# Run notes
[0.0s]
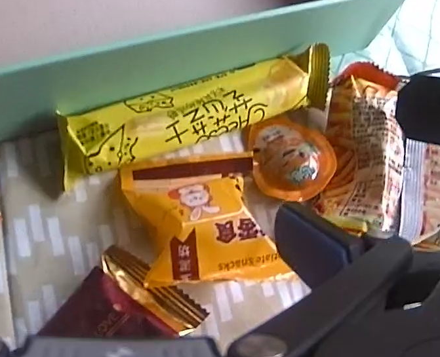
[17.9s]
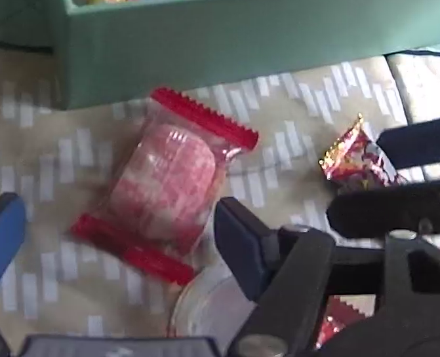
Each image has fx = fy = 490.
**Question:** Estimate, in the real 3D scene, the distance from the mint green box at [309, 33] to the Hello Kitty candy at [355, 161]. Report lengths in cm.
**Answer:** 5.4 centimetres

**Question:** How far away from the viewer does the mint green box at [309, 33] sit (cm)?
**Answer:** 18.6 centimetres

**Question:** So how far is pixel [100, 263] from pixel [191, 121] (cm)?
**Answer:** 6.0 centimetres

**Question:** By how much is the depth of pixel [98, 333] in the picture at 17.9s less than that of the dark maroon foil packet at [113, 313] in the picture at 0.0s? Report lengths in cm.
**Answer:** 2.9 centimetres

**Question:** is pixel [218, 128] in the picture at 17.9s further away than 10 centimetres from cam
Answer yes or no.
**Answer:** yes

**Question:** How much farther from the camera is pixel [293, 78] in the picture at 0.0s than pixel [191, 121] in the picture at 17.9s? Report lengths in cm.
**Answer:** 4.4 centimetres

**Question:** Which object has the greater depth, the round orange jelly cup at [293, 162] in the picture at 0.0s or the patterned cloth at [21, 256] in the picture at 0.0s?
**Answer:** the round orange jelly cup

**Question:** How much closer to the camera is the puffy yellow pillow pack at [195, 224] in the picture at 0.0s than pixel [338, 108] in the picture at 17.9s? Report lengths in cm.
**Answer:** 3.3 centimetres

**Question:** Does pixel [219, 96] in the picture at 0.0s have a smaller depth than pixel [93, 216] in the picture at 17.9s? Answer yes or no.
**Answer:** no

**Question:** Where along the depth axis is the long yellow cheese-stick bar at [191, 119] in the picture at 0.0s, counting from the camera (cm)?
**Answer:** 20.5 centimetres

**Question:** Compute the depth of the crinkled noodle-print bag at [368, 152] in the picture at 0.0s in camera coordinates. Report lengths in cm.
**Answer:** 21.7 centimetres

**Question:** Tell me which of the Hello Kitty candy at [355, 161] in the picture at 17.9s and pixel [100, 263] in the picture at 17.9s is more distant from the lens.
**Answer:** the Hello Kitty candy at [355, 161] in the picture at 17.9s

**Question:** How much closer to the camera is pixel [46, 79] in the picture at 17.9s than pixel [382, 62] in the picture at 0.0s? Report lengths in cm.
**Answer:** 10.0 centimetres

